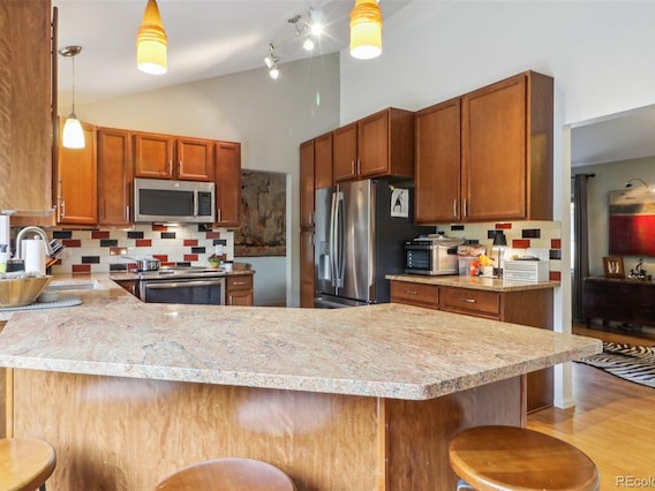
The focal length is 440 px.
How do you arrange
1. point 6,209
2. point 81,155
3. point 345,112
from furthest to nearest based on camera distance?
point 345,112 > point 81,155 > point 6,209

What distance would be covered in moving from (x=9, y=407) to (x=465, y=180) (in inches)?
124

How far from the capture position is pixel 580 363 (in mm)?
4236

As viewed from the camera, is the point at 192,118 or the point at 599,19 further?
the point at 192,118

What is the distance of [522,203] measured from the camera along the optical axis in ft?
9.89

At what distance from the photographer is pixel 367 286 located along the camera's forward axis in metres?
3.86

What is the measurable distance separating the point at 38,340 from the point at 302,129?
4.41 metres

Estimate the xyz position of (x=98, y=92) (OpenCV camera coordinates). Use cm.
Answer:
(-206, -137, 391)

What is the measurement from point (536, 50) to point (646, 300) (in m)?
3.76

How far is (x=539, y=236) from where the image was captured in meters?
3.30

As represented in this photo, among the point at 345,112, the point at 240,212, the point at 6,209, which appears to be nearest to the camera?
the point at 6,209

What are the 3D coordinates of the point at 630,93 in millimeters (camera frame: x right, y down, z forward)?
(1871, -938, 2732)

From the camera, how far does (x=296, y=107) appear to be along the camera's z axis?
5253 mm

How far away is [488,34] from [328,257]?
242 cm

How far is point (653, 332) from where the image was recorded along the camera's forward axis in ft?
18.1

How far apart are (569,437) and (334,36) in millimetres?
4394

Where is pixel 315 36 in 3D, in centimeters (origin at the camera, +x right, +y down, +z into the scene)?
(-13, -215, 449)

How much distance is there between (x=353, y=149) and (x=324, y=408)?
346cm

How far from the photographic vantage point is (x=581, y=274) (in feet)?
20.4

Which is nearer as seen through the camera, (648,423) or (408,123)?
(648,423)

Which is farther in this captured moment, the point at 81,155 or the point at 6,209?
the point at 81,155

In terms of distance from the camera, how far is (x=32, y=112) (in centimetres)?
189

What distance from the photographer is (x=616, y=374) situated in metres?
3.92
